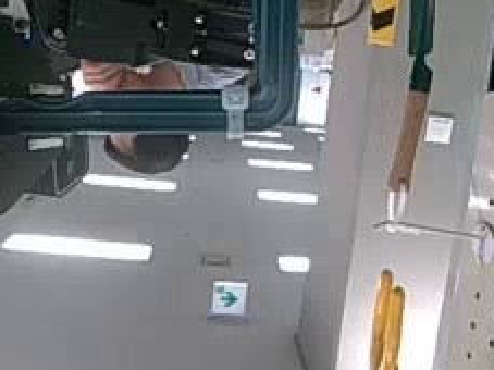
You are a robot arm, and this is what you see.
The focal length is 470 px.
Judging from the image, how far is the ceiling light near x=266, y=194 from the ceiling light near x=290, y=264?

83.3 cm

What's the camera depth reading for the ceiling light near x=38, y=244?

410.8 cm

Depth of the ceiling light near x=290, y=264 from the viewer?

382.0 cm

